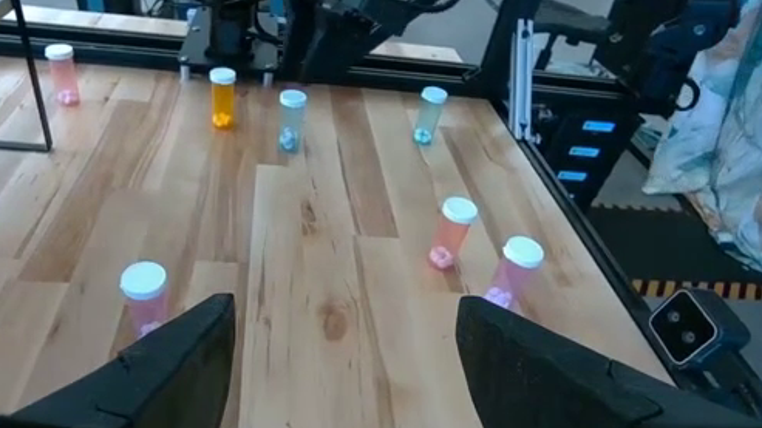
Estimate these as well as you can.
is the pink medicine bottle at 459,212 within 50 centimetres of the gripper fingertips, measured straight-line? yep
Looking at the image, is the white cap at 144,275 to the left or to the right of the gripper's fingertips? left
